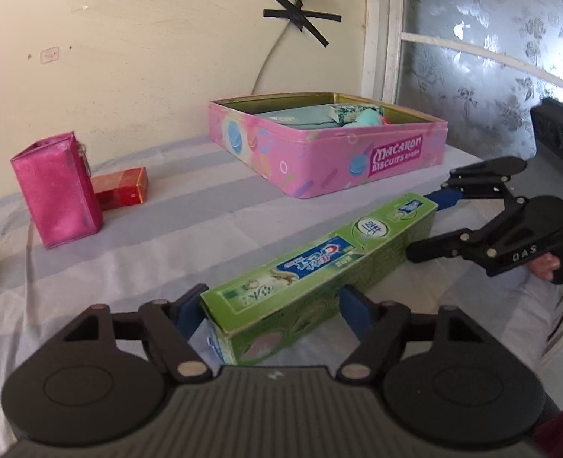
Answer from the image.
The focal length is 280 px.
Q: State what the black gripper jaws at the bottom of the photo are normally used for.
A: They are used for grasping and holding objects.
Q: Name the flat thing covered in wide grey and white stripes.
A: A striped cloth or sheet
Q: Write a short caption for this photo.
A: Two robotic grippers holding a long green box
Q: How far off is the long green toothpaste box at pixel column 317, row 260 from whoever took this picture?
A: 15.2 centimetres.
